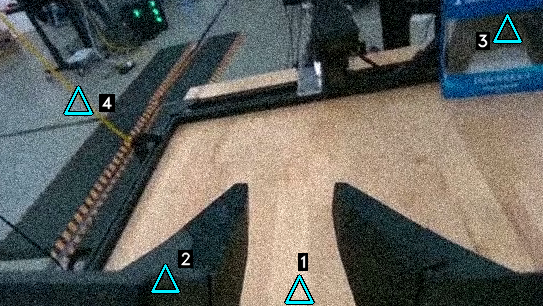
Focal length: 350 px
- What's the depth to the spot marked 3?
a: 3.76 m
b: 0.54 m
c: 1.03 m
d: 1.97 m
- b: 0.54 m
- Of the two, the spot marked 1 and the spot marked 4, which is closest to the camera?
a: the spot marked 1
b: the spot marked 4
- a: the spot marked 1
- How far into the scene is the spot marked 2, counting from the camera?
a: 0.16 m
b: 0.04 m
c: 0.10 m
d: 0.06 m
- b: 0.04 m
